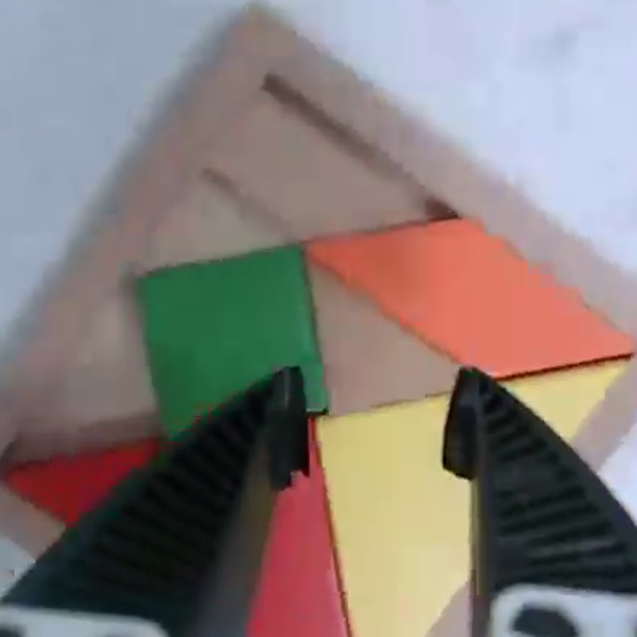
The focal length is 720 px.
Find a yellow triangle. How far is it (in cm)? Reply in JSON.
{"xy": [397, 490], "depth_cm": 15.4}
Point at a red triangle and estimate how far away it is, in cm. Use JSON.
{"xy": [77, 478], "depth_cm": 15.6}
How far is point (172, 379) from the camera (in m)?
0.152
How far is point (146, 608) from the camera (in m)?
0.082
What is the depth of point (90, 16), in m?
0.155
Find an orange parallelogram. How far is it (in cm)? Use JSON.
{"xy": [469, 294], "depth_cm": 15.1}
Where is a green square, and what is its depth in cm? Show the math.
Location: (223, 337)
Opposite edges: (146, 355), (313, 326)
Size in the image = sqrt((313 - 146)**2 + (355 - 326)**2) = 169 px
Real size ~ 3.6 cm
Depth = focal length * real size / size in the image = 720 * 3.6 / 169 = 15.3 cm
